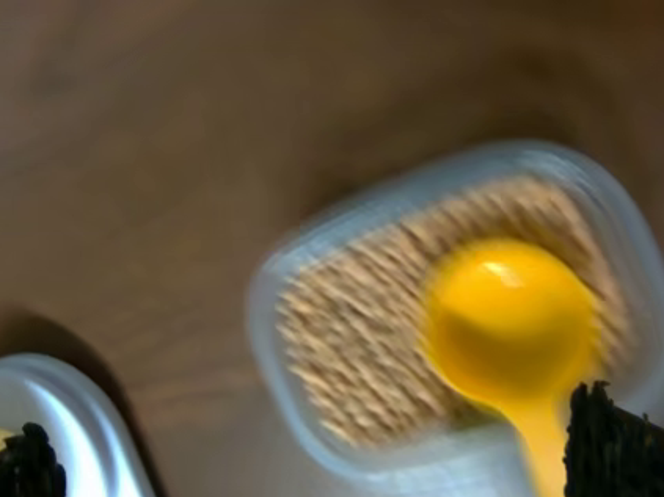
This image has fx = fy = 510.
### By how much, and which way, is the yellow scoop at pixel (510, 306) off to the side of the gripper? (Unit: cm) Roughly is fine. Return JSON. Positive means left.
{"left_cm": -9}

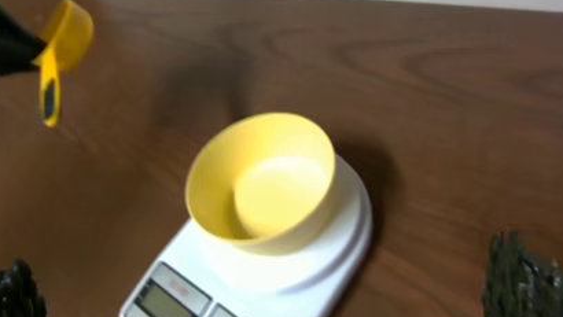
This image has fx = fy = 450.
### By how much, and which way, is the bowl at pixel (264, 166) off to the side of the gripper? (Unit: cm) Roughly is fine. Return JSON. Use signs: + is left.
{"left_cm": -1}

